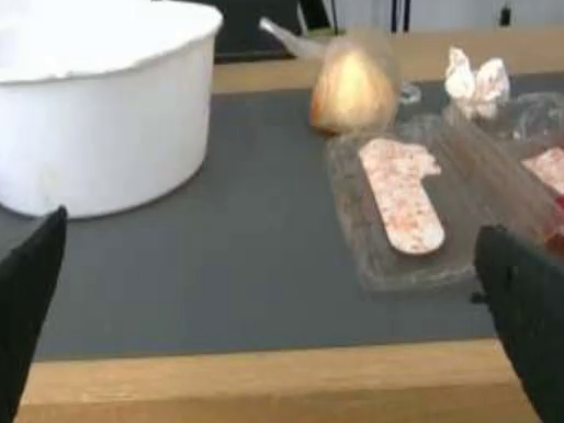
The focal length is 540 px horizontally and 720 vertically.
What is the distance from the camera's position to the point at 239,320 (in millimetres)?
293

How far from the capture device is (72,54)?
51.4 centimetres

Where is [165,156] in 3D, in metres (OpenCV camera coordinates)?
(-0.087, -0.031, 0.390)

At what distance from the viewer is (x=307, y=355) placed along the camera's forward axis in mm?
274

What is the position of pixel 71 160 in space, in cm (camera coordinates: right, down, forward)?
(-14.4, -2.6, 35.4)

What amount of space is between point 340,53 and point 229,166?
0.133 meters

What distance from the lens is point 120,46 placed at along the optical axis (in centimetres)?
52.4

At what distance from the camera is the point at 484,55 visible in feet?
2.413

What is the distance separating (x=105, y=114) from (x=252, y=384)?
6.95 inches

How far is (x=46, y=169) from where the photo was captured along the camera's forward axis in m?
0.355

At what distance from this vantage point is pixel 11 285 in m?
0.094

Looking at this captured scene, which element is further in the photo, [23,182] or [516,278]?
[23,182]

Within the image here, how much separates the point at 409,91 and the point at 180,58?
295mm

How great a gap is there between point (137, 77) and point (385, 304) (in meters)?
0.191

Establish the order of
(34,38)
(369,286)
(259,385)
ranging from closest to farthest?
(259,385), (369,286), (34,38)

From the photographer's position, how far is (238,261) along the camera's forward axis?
1.108 ft

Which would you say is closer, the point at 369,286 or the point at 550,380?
the point at 550,380

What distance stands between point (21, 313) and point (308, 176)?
0.346 meters

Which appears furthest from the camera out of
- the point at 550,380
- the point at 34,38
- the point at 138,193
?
the point at 34,38

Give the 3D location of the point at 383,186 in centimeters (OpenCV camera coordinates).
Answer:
(7.2, -1.3, 39.3)

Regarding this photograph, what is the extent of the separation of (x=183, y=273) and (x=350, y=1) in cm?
293.4

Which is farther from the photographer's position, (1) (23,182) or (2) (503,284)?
(1) (23,182)

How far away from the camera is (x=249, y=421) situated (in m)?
0.260
